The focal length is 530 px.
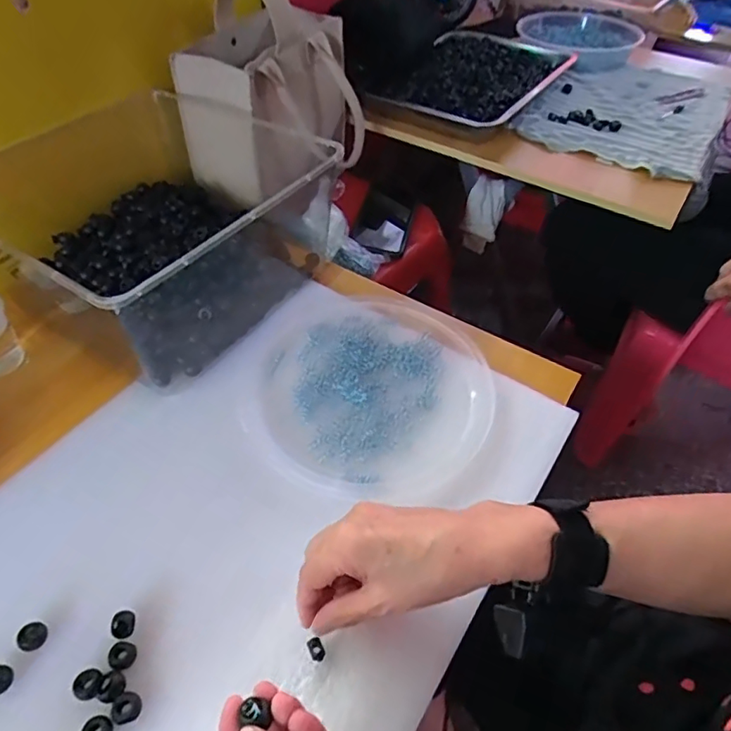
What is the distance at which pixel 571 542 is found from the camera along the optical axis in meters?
0.337

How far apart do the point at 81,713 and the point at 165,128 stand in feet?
2.110

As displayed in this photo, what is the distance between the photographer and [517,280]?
1107 mm

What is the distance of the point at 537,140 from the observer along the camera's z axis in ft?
2.441

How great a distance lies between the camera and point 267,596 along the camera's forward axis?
403 millimetres

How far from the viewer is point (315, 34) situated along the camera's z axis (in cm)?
69.3

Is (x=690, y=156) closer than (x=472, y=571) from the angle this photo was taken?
No

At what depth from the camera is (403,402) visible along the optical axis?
0.517 metres

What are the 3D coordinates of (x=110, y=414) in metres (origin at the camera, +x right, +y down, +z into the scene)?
(-0.235, 0.045, 0.490)

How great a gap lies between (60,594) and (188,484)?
0.383ft

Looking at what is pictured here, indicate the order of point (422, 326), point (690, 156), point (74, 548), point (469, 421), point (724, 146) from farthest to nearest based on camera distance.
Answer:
point (724, 146)
point (690, 156)
point (422, 326)
point (469, 421)
point (74, 548)

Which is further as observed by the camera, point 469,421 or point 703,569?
point 469,421

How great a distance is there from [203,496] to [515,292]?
865mm

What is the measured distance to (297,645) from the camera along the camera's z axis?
15.20 inches

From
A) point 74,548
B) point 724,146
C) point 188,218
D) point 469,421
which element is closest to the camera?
point 74,548

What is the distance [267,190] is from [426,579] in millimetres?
547

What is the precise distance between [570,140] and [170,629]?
75.0 cm

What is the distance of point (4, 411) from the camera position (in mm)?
564

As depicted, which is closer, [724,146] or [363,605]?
[363,605]

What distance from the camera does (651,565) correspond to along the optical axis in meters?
0.340

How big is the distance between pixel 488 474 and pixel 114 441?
1.097 feet

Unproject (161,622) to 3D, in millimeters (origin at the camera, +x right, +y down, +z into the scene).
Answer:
(-149, 188, 389)

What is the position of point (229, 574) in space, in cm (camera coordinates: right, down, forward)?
(-10.4, 16.1, 40.9)
